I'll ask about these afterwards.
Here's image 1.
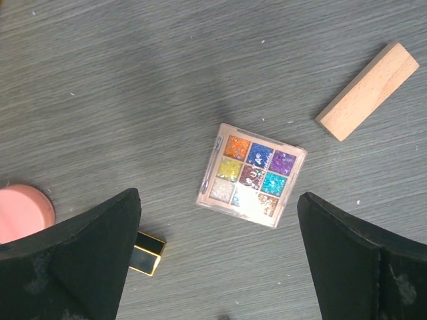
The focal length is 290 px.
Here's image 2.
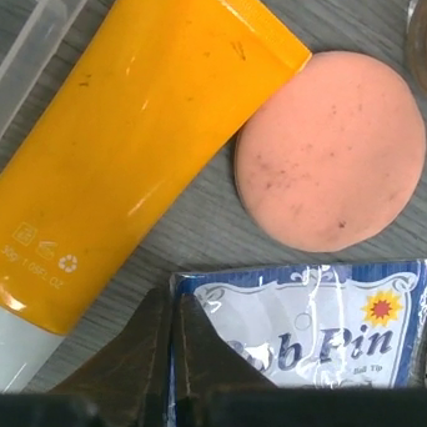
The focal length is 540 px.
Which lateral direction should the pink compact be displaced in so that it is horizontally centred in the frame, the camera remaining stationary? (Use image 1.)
right
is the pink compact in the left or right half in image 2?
right
